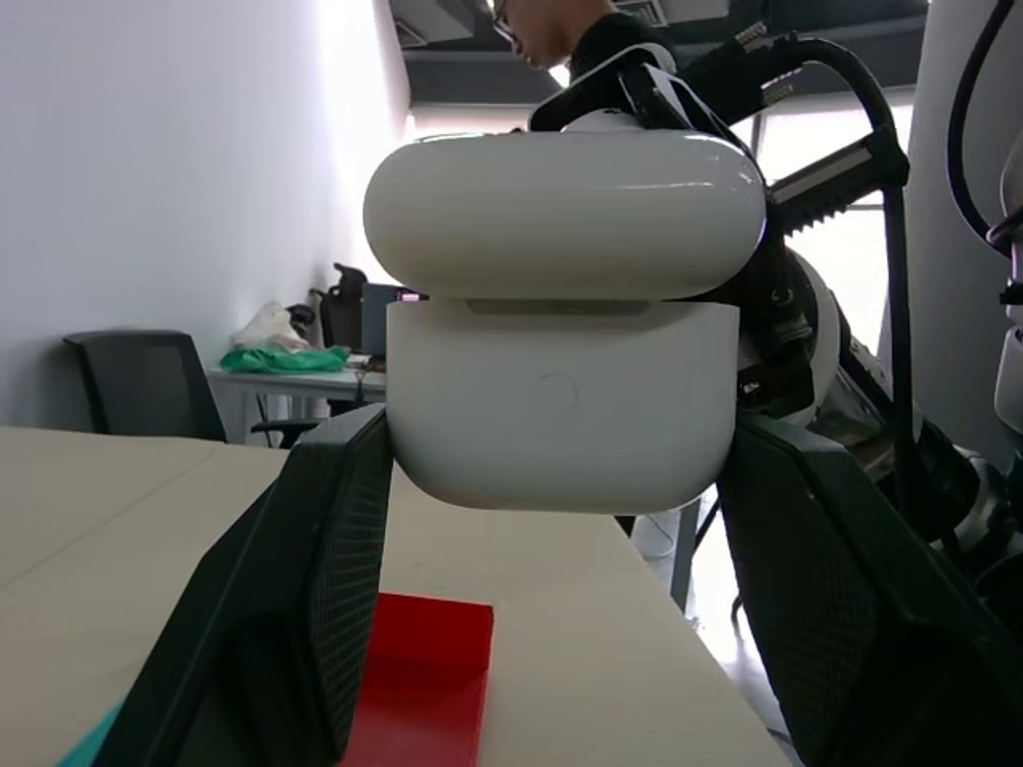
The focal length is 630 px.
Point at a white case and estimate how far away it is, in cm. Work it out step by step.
Pixel: (560, 320)
Endpoints: (387, 405), (734, 410)
Apparent size = √((734 − 387)² + (410 − 405)²) = 347 px
Real size ≈ 5.0 cm
Distance from the camera = focal length × real size ÷ apparent size = 630 × 5.0 ÷ 347 = 9.1 cm
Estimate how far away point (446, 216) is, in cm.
7.6
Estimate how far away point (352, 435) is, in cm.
8.3
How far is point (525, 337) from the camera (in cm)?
8.9
